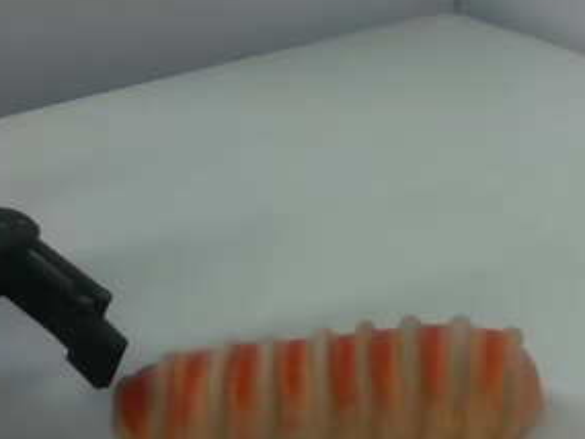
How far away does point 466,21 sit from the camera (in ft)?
3.350

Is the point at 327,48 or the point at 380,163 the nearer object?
the point at 380,163

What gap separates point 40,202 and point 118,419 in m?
0.341

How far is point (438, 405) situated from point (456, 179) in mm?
301

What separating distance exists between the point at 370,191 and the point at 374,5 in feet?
1.197

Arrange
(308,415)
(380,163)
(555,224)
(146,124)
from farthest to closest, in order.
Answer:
(146,124) → (380,163) → (555,224) → (308,415)

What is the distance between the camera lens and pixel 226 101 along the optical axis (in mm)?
912

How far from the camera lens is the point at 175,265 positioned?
64.1cm

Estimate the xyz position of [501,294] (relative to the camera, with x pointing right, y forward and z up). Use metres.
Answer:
(0.094, 0.557, -0.034)

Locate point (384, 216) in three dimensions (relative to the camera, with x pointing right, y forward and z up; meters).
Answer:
(0.049, 0.663, 0.002)

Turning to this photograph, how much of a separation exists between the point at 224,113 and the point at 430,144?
18.2 centimetres

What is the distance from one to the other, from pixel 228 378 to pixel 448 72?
51.6 centimetres

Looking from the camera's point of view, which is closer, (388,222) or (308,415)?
(308,415)

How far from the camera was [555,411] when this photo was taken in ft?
1.508

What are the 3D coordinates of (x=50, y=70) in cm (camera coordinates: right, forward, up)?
(-18.2, 95.2, 11.1)

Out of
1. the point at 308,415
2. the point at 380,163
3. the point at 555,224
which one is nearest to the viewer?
the point at 308,415

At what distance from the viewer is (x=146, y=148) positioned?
83.4 cm

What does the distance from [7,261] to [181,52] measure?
57.0 cm

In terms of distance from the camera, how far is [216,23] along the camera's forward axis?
986mm

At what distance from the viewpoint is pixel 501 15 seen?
973mm

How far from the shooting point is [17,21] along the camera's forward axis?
3.059ft

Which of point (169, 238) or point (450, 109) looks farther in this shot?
point (450, 109)

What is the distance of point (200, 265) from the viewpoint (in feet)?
2.089
